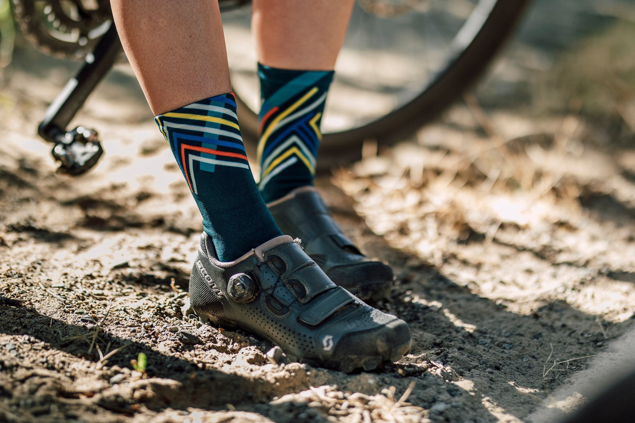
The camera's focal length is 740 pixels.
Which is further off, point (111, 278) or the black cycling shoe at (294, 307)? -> point (111, 278)
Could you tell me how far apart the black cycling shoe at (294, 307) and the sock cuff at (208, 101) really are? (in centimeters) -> ~24.4 cm
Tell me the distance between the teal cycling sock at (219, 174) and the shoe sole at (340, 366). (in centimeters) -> ~24.7 cm
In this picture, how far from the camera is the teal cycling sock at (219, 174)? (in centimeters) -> ~81.0 cm
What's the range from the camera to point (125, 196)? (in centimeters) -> ~122.1 cm
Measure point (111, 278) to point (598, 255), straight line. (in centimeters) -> ~72.7 cm
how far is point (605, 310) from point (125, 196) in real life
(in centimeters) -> ~75.7 cm
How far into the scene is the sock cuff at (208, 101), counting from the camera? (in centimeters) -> ~80.4 cm
